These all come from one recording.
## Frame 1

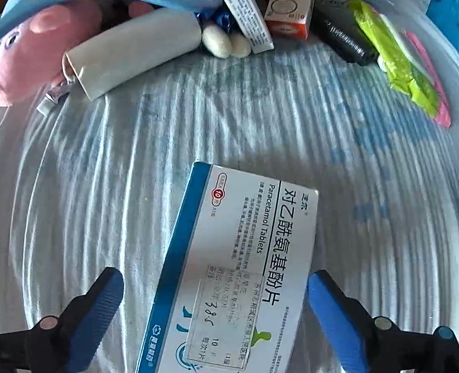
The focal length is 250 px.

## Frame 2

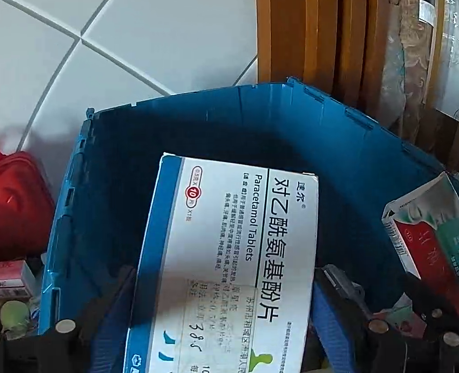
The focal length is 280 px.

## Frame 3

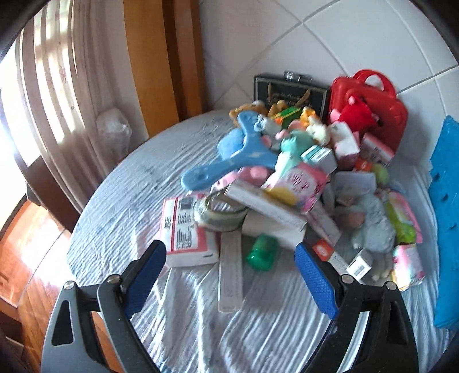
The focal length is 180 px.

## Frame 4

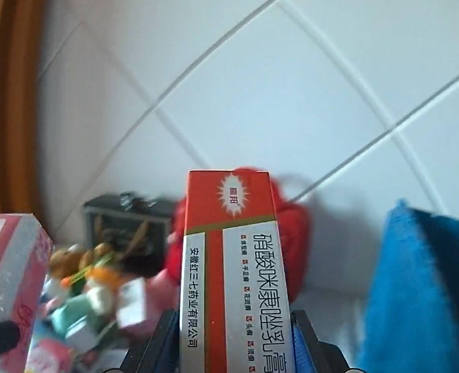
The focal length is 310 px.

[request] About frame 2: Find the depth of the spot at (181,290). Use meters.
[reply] 0.096
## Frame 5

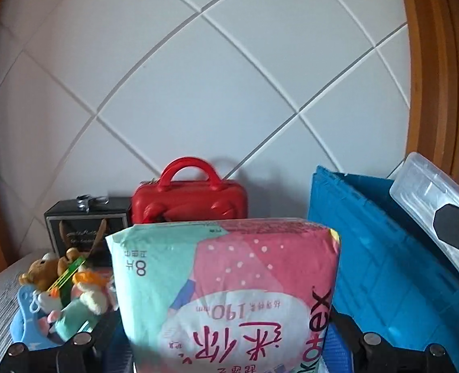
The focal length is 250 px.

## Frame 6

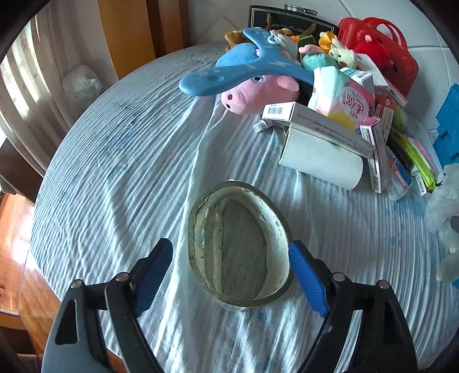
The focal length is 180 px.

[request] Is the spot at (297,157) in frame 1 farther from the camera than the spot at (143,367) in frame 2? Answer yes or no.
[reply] yes
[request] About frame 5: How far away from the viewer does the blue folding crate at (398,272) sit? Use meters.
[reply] 0.217
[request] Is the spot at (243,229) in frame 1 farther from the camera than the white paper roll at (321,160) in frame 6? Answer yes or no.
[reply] no
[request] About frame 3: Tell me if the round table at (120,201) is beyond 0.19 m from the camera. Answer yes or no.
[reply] yes
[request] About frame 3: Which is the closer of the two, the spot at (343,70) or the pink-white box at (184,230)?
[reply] pink-white box at (184,230)
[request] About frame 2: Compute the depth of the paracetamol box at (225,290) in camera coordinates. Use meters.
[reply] 0.096
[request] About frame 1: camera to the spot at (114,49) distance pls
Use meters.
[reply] 0.136
